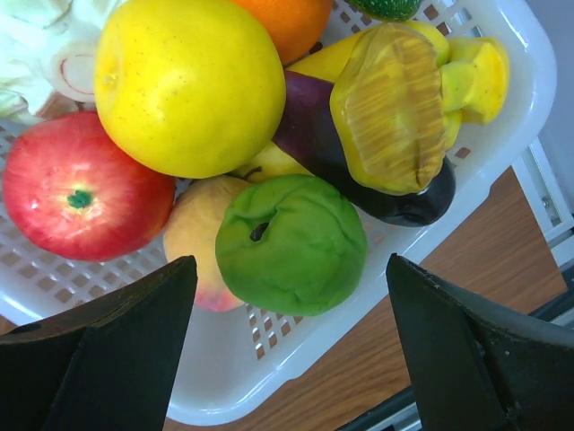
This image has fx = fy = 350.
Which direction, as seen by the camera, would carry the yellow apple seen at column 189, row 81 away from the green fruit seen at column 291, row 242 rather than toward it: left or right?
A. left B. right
A.
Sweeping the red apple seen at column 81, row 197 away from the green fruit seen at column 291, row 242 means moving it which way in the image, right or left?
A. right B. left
B.
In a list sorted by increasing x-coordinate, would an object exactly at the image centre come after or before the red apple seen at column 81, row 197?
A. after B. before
A.
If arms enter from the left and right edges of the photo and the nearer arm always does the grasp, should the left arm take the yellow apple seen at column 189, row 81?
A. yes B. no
A.
